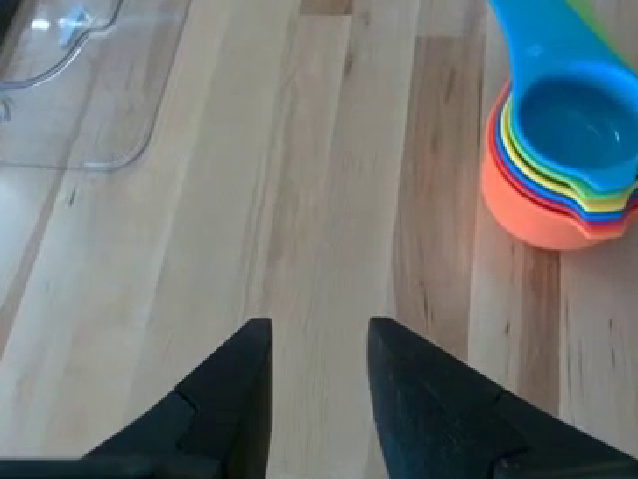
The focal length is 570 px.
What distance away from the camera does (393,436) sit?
92 mm

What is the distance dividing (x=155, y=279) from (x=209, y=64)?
160mm

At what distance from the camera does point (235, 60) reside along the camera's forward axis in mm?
392

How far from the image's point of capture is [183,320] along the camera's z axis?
1.055 feet

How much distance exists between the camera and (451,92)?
360mm

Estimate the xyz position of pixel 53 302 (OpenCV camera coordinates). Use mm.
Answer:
(-163, 39, 336)

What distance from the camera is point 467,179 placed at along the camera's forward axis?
1.098 feet

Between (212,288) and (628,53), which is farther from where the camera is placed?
(628,53)

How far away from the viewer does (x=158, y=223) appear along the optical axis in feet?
1.144

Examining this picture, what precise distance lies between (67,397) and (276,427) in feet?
0.403

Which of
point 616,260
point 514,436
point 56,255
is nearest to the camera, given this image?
point 514,436

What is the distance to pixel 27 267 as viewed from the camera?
1.140ft

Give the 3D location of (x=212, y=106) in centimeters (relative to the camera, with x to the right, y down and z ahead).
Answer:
(-7.2, -9.0, 37.9)

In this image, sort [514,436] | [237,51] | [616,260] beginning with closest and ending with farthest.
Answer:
[514,436] → [616,260] → [237,51]

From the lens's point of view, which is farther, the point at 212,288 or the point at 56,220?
the point at 56,220

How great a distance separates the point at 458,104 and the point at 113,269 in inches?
9.23

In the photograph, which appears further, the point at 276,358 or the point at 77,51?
the point at 77,51

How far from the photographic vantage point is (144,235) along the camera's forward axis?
1.136ft

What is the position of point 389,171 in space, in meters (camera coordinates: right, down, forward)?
(0.041, -0.041, 0.343)

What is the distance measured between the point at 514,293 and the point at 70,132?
0.305 metres

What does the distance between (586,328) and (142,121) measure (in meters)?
0.296

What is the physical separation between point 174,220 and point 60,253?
0.077m

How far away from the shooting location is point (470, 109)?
35.2 cm
